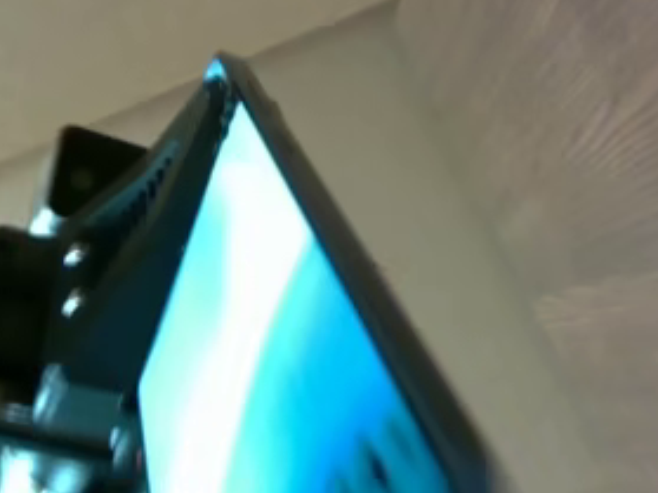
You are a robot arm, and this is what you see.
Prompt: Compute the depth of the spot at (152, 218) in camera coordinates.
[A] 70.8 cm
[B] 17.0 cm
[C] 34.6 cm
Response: [B] 17.0 cm

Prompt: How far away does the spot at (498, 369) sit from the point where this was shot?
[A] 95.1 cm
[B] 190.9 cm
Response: [A] 95.1 cm

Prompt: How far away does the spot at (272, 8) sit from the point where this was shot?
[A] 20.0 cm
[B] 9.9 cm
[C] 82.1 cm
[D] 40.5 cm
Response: [C] 82.1 cm

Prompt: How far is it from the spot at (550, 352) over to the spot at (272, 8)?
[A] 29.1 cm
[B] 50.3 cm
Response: [B] 50.3 cm

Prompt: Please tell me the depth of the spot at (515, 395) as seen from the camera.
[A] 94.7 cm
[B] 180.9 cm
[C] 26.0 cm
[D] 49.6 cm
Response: [A] 94.7 cm

